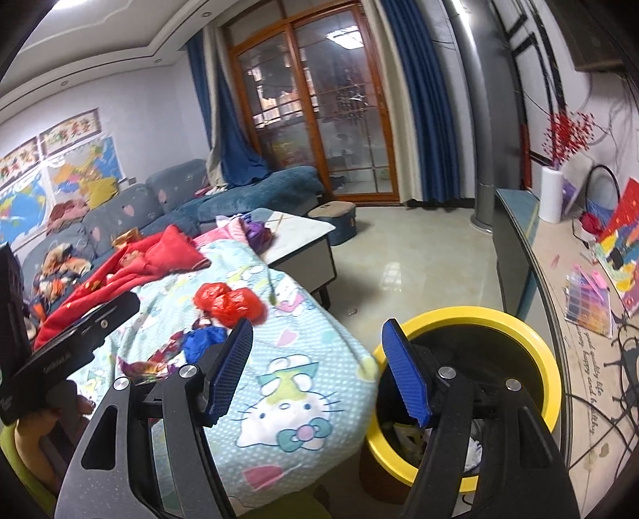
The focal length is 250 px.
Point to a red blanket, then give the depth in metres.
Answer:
(131,267), 0.542 metres

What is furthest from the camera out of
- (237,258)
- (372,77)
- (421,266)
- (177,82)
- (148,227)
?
(177,82)

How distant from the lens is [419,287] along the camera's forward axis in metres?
1.156

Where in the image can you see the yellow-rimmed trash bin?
(551,371)

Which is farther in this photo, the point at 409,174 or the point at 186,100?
the point at 186,100

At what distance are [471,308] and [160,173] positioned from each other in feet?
10.619

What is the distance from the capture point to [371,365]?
24.7 cm

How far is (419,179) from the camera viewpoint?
176.9cm

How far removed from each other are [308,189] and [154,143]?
2.277 meters

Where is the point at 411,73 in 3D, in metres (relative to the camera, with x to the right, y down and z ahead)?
(0.700, -1.399, 1.317)

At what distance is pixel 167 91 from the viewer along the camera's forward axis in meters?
2.386

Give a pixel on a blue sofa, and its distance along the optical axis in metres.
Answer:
(179, 195), 2.548 metres

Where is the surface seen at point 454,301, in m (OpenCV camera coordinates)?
(0.640, 0.185, 1.009)

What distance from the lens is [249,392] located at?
0.760 feet

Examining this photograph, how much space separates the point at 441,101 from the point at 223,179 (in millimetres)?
2208

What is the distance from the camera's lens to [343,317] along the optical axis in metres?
1.105

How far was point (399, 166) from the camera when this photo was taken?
1.829m

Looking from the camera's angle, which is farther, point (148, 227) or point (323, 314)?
point (148, 227)

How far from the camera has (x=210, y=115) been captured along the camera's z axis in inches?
88.10

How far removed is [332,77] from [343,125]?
0.545m
